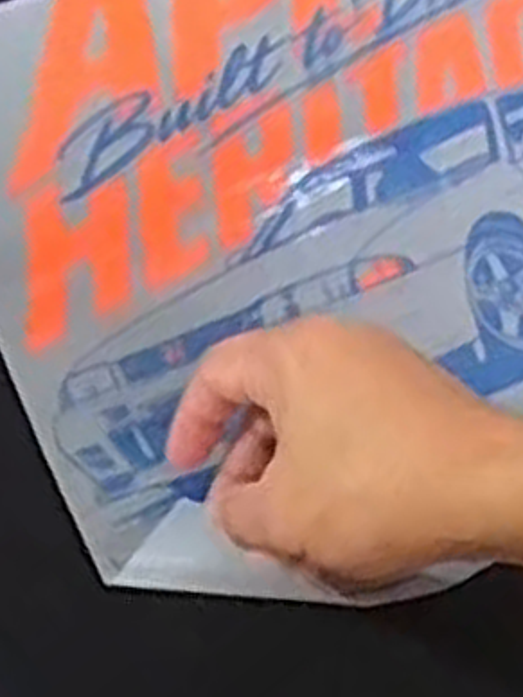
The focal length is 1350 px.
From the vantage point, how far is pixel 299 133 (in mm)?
563

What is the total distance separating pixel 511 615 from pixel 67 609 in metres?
0.16

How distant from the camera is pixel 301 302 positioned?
0.53 metres

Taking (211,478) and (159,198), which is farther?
(159,198)

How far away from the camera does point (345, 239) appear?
0.54m

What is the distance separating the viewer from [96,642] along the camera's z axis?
48.1 centimetres

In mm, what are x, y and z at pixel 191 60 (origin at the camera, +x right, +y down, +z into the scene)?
(-28, -117, 576)

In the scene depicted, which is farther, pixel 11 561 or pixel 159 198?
pixel 159 198

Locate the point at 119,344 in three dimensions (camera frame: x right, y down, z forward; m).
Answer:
(-0.054, -0.001, 0.527)

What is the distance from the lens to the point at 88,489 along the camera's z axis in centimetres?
50.0

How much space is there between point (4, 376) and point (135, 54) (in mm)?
150

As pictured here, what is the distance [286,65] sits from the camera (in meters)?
0.57

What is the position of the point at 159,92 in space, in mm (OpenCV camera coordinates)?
(-41, -103, 571)

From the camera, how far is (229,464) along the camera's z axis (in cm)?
48.7

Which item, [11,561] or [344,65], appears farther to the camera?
[344,65]

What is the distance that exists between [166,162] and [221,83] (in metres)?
0.04

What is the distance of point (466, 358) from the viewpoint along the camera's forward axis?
0.51 meters

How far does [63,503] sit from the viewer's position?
50.0 centimetres

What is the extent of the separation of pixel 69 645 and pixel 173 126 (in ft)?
0.71

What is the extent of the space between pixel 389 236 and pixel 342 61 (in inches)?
3.42

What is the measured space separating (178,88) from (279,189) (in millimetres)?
62
